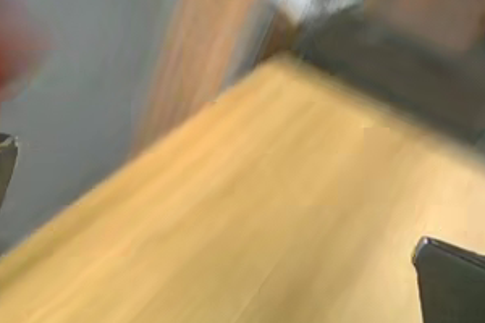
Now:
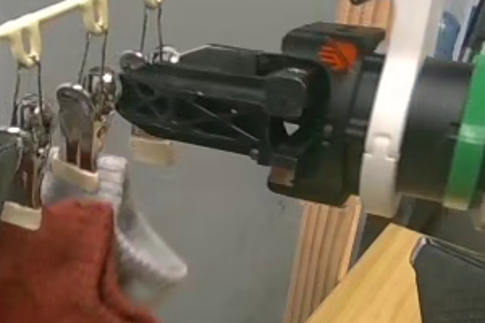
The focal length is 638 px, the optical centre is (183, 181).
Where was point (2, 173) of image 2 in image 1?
on the gripper
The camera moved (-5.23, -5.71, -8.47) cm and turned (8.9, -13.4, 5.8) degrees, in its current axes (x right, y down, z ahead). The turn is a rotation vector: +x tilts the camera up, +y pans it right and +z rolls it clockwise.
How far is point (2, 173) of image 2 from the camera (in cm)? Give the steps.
Same point in image 1: it moves with the camera, so can't triangulate
Estimated depth ≈ 8.7 cm
